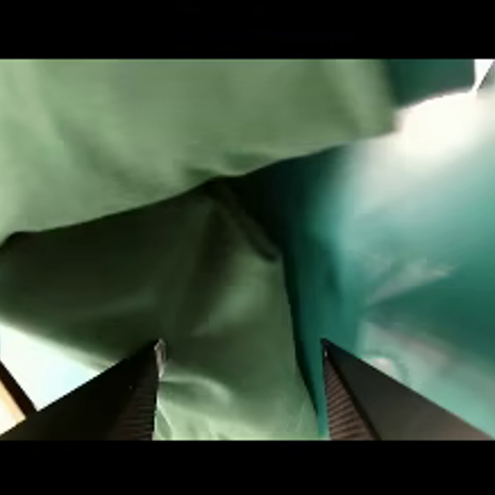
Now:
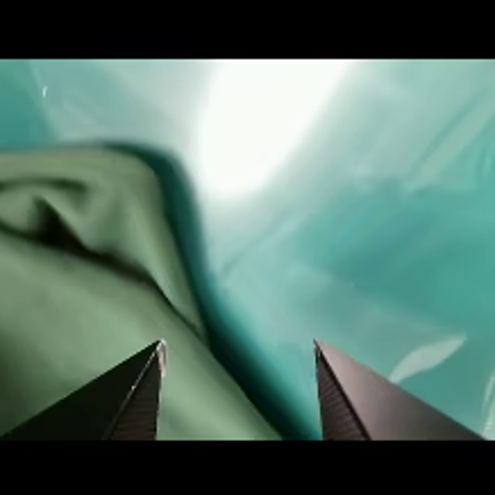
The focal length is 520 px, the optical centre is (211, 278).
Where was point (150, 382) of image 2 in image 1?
on the gripper
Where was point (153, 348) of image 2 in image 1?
on the gripper
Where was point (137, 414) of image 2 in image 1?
on the gripper
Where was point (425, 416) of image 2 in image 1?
on the gripper
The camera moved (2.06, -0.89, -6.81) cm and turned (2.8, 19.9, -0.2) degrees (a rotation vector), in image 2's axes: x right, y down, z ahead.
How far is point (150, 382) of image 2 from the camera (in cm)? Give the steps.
Match in image 1: it moves with the camera, so can't triangulate
Depth by eye ≈ 15.1 cm
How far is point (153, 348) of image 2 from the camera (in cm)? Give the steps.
Match in image 1: it moves with the camera, so can't triangulate
Depth by eye ≈ 16.1 cm
